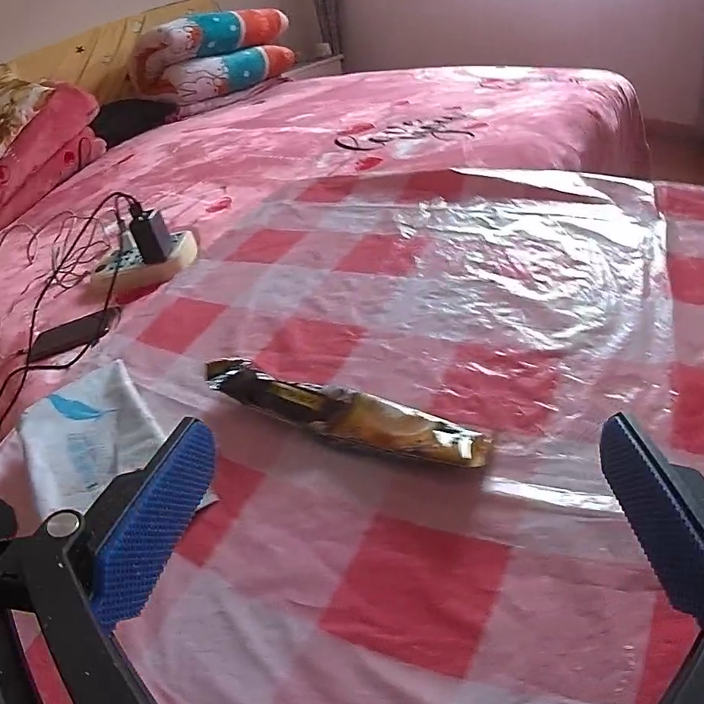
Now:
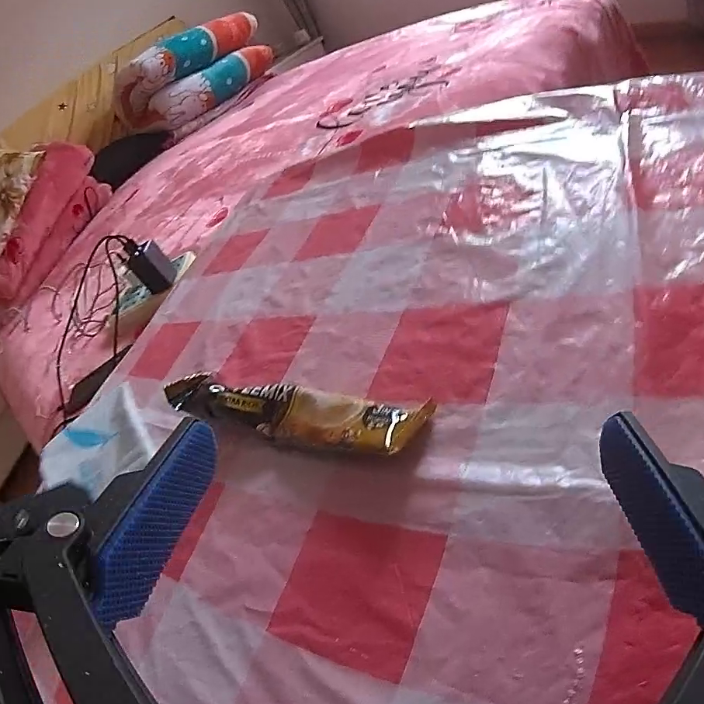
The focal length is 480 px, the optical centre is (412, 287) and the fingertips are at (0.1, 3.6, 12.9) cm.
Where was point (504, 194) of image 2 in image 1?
[554, 258]
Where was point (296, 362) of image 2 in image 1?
[346, 368]
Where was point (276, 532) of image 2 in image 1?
[328, 528]
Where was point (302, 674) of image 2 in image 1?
[359, 672]
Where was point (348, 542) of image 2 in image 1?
[411, 546]
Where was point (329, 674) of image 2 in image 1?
[390, 671]
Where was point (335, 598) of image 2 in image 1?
[397, 598]
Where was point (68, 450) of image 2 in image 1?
[54, 419]
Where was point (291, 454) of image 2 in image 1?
[344, 454]
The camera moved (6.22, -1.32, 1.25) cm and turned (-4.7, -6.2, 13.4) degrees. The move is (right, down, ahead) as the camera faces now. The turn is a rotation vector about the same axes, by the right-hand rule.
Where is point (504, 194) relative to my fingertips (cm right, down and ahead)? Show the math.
Same point in image 1: (554, 258)
Lens distortion: small
With the camera's turn undone = (554, 258) rotated by (4.7, 6.2, -13.4) degrees = (598, 176)
Disparity in x = 598 − 504 = 94 px
Pixels from centre = 598 − 412 = 186 px
Depth = (focal length × move right − pixels from centre × move ahead) / disparity = (480 × 6.22 − 186 × 1.25) / 94 = (2985.6 − 232.5) / 94 = 2753.1 / 94 = 29.3 cm
Right of the camera ≈ 5.8 cm
Down from the camera ≈ -5.9 cm
From the fingertips = (right, down, depth) − fingertips = (5.8, -5.9, 29.3) − (0.1, 3.6, 12.9) = (5.7, -9.5, 16.4) cm
Between the fingers? no
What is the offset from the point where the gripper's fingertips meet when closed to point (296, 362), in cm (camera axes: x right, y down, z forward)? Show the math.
Same point in image 1: (346, 368)
Lens distortion: small
With the camera's turn undone = (346, 368) rotated by (4.7, 6.2, -13.4) degrees = (414, 335)
Disparity in x = 414 − 296 = 118 px
Pixels from centre = 414 − 412 = 2 px
Depth = (focal length × move right − pixels from centre × move ahead) / disparity = (480 × 6.22 − 2 × 1.25) / 118 = (2985.6 − 2.5) / 118 = 2983.1 / 118 = 25.3 cm
Right of the camera ≈ -6.3 cm
Down from the camera ≈ 4.0 cm
From the fingertips = (right, down, depth) − fingertips = (-6.3, 4.0, 25.3) − (0.1, 3.6, 12.9) = (-6.4, 0.4, 12.4) cm
Between the fingers? no
